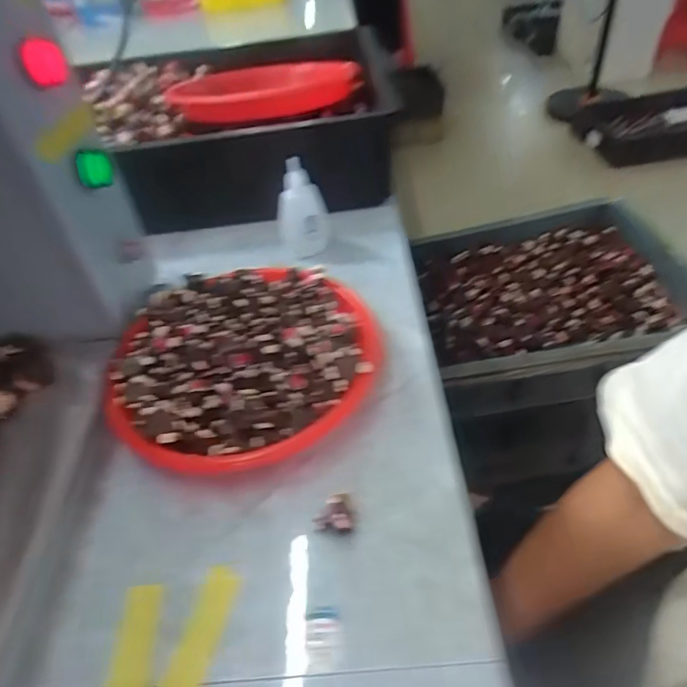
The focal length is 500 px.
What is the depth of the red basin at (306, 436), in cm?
36.2
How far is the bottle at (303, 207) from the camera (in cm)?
46.6
